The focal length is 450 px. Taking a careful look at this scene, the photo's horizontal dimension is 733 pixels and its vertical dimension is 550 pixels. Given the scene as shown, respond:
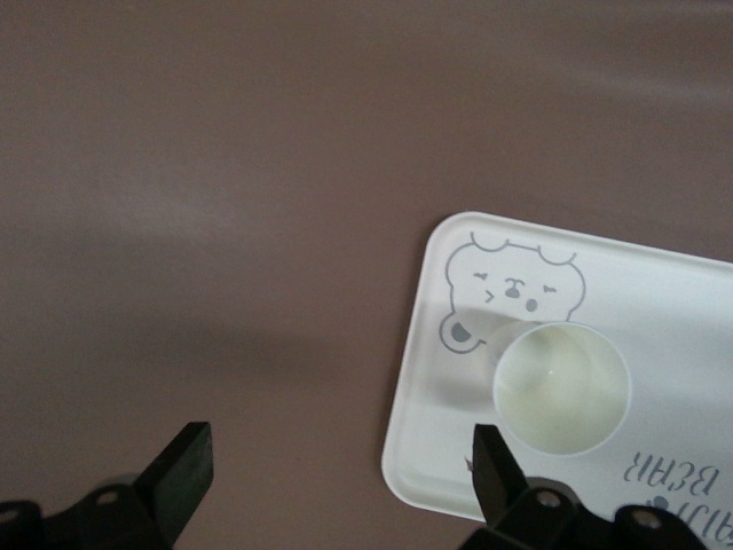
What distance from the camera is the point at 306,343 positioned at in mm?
339

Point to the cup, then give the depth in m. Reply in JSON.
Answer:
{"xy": [562, 386], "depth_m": 0.328}

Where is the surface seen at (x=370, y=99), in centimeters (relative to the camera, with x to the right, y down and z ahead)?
(0.0, -13.5, 33.1)

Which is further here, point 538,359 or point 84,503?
point 538,359

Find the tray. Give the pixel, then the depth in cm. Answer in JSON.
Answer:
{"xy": [677, 298], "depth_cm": 32.2}

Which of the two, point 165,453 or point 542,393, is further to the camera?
point 542,393

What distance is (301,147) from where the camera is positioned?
335 millimetres

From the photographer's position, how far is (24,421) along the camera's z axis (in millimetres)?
354

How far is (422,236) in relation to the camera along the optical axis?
1.088ft

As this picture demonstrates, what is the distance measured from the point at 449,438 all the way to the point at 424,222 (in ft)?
0.533

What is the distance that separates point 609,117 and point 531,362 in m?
0.188

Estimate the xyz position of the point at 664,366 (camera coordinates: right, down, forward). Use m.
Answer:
(0.217, 0.063, 0.324)

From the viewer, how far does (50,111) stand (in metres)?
0.345

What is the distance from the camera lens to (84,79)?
0.343 m

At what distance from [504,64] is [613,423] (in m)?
0.255

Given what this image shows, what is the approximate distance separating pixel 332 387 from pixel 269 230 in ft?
0.422

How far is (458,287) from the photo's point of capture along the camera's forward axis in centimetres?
32.9

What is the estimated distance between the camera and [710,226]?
32.0cm

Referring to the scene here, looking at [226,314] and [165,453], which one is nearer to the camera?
[165,453]
